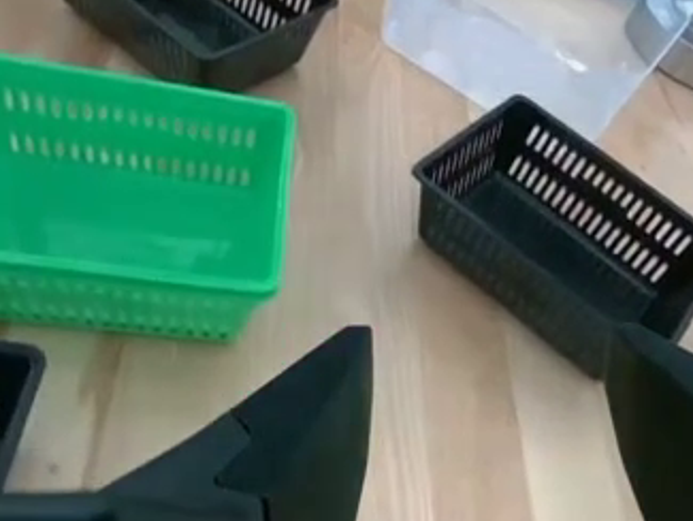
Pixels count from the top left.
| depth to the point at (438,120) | 0.45 m |
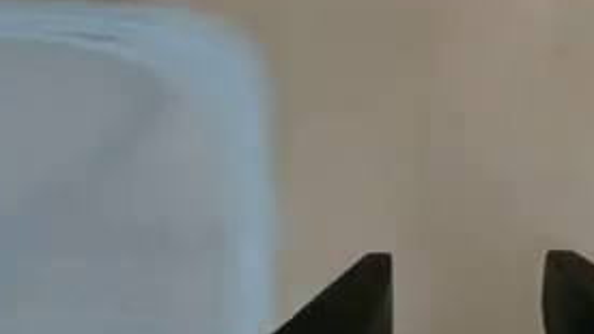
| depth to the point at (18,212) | 0.27 m |
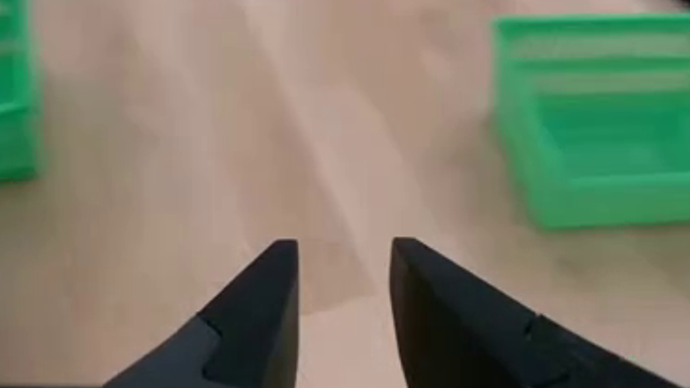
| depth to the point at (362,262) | 0.29 m |
